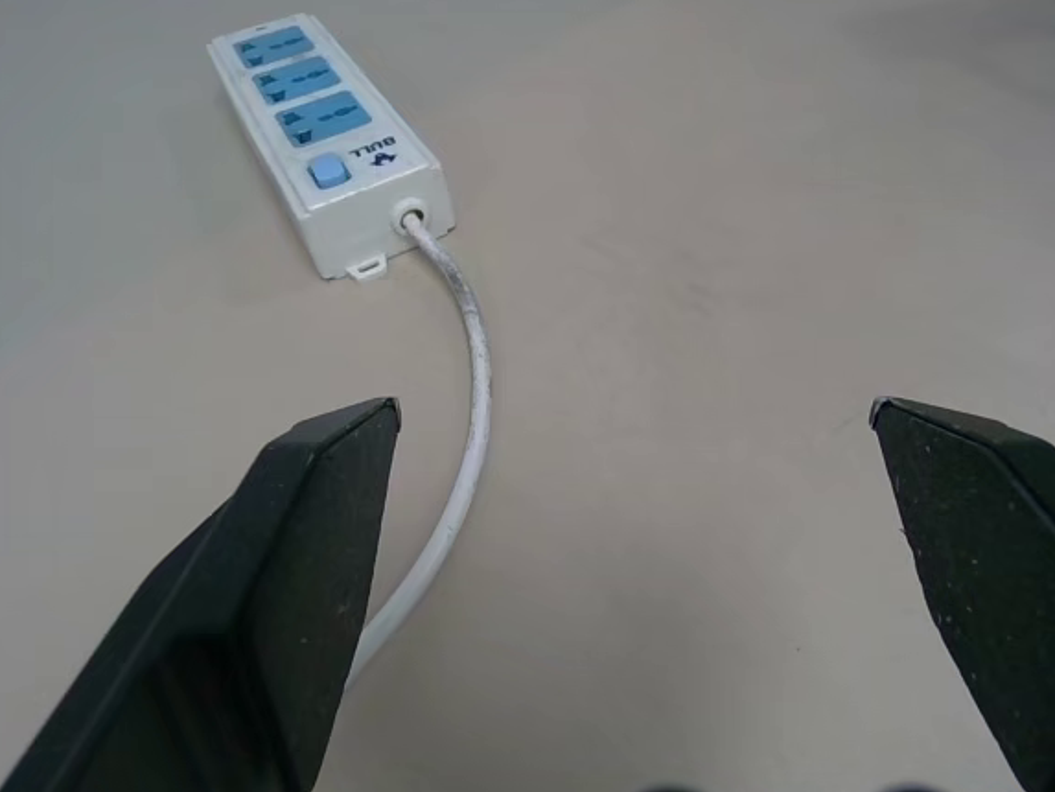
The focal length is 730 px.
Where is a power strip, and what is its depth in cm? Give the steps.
Pixel: (347, 164)
Endpoints: (268, 172), (391, 107)
Span in pixels = √((391 - 268)² + (172 - 107)²) = 139 px
Real span ≈ 5.1 cm
Depth = focal length × real span / span in pixels = 730 × 5.1 / 139 = 26.8 cm
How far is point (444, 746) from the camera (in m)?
0.158
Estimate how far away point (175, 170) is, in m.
0.309
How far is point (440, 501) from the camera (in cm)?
19.9
